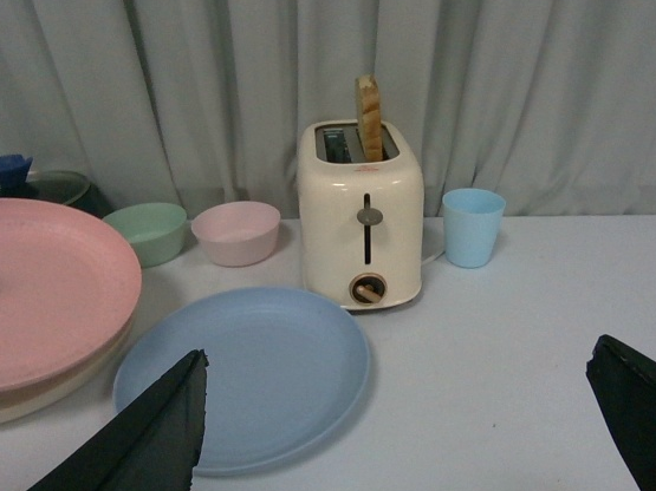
Q: Measure how far the light blue cup at pixel <473, 226> and the spot at <150, 257> are from each other. Use inches. Just the number.
A: 16.2
Q: In this photo, does the light blue cup at pixel <473, 226> lie less than 31in from the point the shot was taken from?
A: Yes
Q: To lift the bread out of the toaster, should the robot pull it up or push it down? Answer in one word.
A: Up
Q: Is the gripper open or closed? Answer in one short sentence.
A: The gripper is open.
Q: is the camera less than 16in away from the spot at <153, 274>
A: No
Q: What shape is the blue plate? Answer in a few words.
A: Round and shallow
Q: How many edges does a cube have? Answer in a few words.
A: Twelve edges
